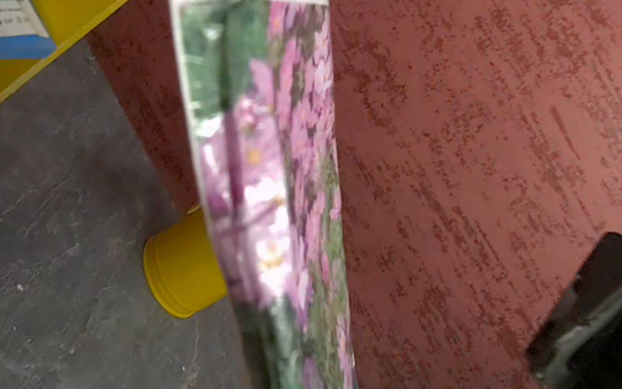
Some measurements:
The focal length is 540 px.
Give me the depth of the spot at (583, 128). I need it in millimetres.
638
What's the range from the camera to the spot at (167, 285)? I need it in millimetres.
565
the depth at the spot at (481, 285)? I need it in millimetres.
703
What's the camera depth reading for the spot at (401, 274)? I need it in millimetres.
718
